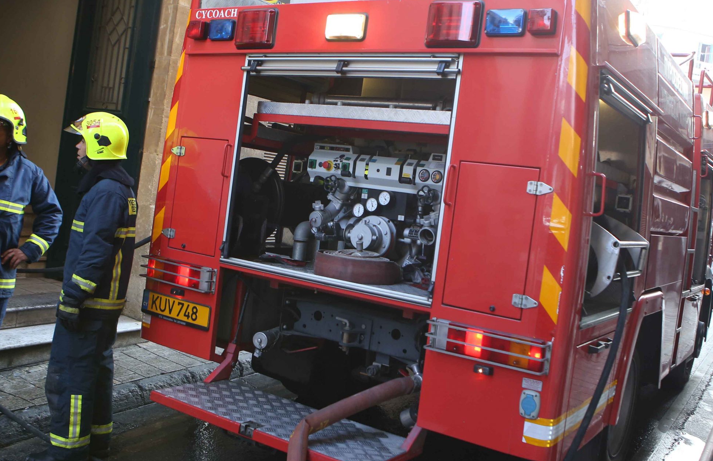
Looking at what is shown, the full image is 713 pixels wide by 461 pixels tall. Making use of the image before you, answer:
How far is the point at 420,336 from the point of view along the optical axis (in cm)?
372

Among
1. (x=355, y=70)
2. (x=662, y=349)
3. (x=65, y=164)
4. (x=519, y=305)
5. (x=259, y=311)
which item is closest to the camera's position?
(x=519, y=305)

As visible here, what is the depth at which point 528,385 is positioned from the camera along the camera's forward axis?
3060 mm

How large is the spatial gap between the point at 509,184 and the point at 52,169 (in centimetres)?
638

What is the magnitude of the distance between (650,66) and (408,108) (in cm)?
143

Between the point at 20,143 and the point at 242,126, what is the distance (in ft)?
4.53

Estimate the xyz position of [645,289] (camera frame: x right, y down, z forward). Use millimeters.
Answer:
(1813, 372, 4483)

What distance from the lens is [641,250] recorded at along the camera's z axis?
13.5 feet

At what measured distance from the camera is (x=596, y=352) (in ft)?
11.6

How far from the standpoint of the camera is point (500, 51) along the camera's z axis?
321 centimetres

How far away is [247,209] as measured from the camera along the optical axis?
4411 mm

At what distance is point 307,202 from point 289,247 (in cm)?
69

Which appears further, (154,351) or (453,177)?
(154,351)

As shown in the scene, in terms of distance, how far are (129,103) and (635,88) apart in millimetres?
4924

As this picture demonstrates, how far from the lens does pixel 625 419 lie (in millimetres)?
4863

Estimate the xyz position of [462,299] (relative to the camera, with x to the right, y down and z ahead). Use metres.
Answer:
(0.48, 0.32, 3.19)

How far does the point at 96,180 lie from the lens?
382 cm

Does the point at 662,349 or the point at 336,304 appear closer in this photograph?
the point at 336,304

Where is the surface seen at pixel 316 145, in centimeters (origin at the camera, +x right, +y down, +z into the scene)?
(-26, -55, 447)

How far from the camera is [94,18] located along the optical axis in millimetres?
7341

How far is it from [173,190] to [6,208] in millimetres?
989

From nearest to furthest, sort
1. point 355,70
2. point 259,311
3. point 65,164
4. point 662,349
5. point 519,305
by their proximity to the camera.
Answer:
point 519,305
point 355,70
point 259,311
point 662,349
point 65,164

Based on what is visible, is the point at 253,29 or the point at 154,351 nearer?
the point at 253,29
